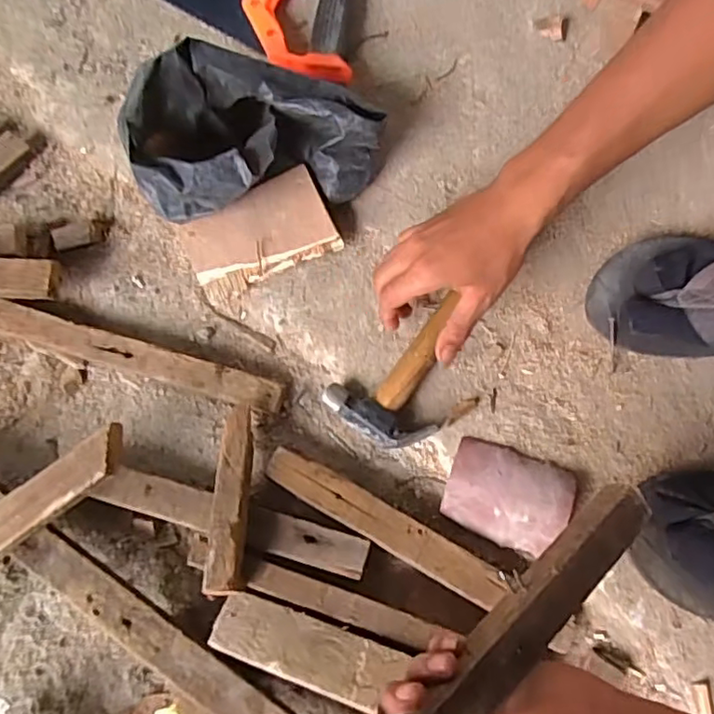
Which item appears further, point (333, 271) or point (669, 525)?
point (333, 271)

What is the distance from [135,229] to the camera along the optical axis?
592 millimetres

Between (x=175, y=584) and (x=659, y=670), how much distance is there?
1.271ft

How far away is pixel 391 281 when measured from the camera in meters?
0.467

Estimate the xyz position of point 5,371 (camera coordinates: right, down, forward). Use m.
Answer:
(-0.310, 0.013, 0.581)

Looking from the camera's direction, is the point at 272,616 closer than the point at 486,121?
Yes

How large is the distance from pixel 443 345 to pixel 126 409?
11.38 inches

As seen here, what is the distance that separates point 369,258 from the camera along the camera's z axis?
0.547 metres

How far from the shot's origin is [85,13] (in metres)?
0.644

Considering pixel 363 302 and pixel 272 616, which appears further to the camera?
pixel 363 302

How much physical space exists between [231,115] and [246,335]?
18.8cm

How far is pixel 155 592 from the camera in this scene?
510 mm

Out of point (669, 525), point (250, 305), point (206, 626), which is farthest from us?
point (250, 305)

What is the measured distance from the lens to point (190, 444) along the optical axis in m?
0.542

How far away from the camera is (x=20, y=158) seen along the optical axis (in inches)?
24.15

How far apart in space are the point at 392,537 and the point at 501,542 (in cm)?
8.9

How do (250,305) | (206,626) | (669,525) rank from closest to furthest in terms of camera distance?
(669,525), (206,626), (250,305)

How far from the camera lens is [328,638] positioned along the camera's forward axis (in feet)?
1.494

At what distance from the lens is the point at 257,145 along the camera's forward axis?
20.14 inches

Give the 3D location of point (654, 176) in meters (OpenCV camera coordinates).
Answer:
(0.281, -0.170, 0.540)

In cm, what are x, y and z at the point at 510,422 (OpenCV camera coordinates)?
(13.0, 5.6, 49.7)

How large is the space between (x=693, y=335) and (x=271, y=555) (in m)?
0.383

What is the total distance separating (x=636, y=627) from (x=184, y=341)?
1.464ft
